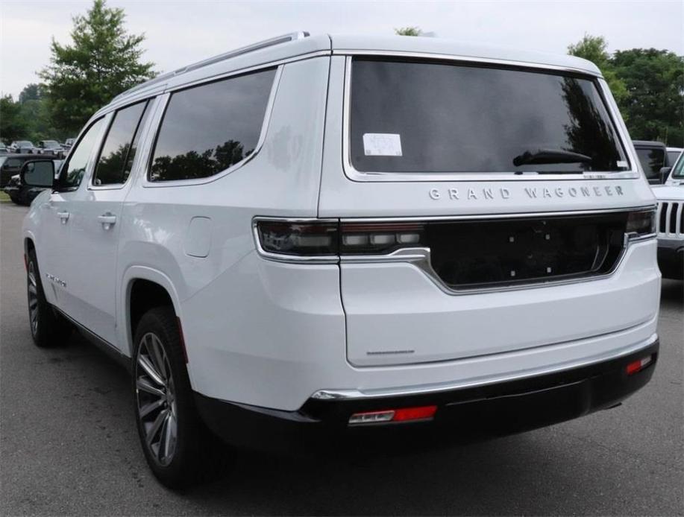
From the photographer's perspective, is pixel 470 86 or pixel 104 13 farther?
pixel 104 13

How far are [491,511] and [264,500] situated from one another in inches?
39.7

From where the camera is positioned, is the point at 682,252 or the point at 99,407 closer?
the point at 99,407

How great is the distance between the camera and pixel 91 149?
4.79 metres

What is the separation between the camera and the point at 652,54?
7206 cm

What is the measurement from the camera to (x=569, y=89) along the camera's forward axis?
320 centimetres

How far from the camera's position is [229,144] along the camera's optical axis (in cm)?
302

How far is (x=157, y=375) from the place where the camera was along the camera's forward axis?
343 centimetres

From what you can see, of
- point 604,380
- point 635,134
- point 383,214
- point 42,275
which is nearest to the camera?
point 383,214

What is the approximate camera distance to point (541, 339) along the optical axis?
2.79 meters

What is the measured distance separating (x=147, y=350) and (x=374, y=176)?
5.26ft

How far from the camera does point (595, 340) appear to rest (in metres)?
2.95

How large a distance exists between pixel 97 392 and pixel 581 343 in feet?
10.8

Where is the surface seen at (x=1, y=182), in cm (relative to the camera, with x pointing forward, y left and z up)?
(2942, 1375, 308)

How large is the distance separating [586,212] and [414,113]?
0.85 metres

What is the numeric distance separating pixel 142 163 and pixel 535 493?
2.52 metres

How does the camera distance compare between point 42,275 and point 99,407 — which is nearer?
point 99,407

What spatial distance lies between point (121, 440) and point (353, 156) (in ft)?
7.73

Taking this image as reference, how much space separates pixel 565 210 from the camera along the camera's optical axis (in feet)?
9.49

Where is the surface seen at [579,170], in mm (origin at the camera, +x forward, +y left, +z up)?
(3037, -991, 365)

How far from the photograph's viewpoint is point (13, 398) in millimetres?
4766

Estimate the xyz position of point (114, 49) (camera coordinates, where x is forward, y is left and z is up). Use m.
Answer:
(42.81, 13.35, 12.28)

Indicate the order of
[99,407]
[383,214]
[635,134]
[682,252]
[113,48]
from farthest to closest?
[635,134], [113,48], [682,252], [99,407], [383,214]
